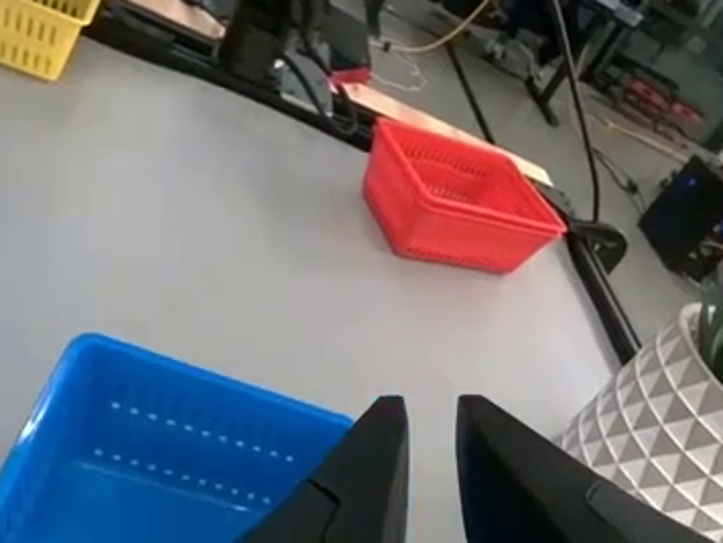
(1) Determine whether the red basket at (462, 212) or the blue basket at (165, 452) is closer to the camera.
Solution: the blue basket
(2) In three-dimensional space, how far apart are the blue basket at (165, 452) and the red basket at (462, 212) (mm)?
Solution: 298 millimeters
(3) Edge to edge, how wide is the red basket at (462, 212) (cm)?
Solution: 16.4 centimeters
